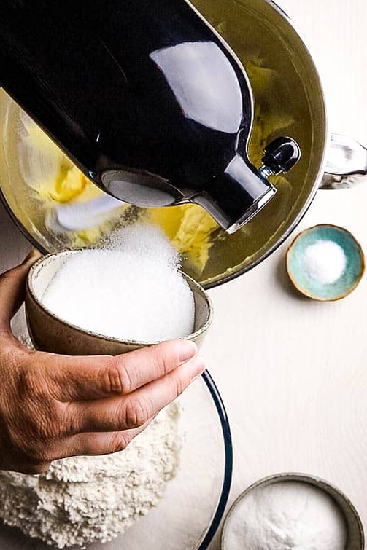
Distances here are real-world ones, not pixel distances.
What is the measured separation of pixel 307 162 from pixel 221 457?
35 centimetres

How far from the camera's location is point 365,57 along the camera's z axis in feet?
2.76

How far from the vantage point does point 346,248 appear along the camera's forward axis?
86cm

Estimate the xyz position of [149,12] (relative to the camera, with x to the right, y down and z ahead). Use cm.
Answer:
(-2, -18, 47)

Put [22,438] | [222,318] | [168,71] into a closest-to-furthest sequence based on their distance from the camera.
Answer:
[168,71], [22,438], [222,318]

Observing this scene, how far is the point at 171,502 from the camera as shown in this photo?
801 millimetres

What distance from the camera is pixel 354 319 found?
0.87 m

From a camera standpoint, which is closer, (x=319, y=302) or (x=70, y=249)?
(x=70, y=249)

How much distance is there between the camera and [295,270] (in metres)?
0.86

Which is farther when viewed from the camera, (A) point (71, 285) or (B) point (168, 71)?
(A) point (71, 285)

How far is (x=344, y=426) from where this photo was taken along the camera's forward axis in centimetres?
88

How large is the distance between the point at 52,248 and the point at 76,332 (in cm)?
21

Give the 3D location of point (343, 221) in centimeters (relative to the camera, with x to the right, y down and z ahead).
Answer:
(20, -7, 87)

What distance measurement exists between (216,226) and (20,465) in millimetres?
306

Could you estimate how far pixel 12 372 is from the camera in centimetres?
56

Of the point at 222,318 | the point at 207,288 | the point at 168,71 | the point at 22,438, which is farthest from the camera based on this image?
the point at 222,318

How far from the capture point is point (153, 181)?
0.52 meters

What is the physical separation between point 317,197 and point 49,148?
346mm

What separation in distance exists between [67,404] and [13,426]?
0.05 metres

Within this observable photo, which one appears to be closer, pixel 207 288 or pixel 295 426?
pixel 207 288

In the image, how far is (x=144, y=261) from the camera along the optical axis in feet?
2.04

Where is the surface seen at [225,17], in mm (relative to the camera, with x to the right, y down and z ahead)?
(42, -256, 678)

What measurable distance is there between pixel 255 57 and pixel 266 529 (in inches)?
21.9
